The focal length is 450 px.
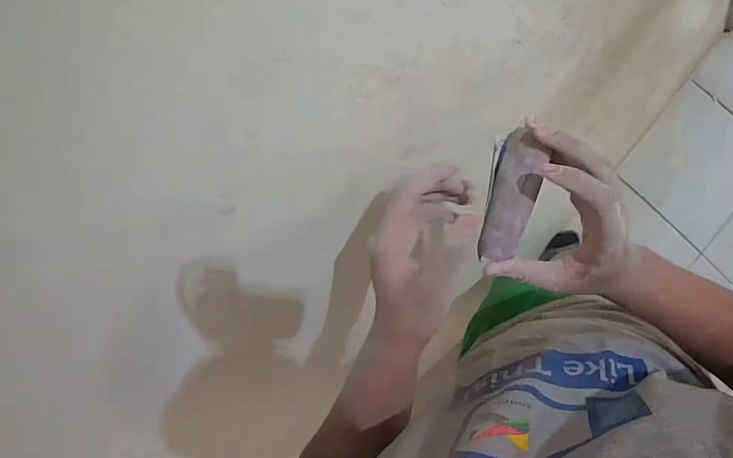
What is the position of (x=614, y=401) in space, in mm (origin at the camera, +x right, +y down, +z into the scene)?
(190, 144, 300)

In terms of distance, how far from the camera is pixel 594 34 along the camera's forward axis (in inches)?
17.70

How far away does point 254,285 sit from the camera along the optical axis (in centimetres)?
40.0

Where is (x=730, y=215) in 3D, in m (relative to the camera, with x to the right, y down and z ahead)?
(1.006, -0.009, 0.955)

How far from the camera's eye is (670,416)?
0.231 m

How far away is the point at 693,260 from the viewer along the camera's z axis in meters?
1.016

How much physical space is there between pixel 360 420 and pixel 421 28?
327 mm

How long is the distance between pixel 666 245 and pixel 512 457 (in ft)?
3.622

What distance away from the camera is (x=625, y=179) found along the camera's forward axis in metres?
1.135

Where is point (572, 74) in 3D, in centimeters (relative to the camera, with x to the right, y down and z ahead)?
(25.1, -18.8, 48.9)

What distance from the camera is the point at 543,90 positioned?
468 millimetres

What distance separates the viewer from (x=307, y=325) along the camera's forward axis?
54.5 centimetres

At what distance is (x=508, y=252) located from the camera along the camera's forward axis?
1.063ft

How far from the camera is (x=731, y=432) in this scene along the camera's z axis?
187mm
